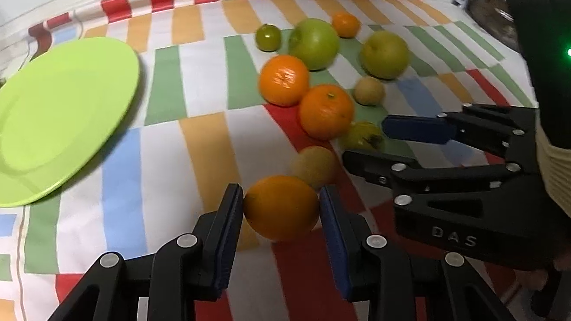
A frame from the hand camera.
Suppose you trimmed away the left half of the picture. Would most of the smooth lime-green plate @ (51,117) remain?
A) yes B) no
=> B
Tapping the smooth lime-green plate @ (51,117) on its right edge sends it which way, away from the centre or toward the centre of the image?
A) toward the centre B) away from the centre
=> B
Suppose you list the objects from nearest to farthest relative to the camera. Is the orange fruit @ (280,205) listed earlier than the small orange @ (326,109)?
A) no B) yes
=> B
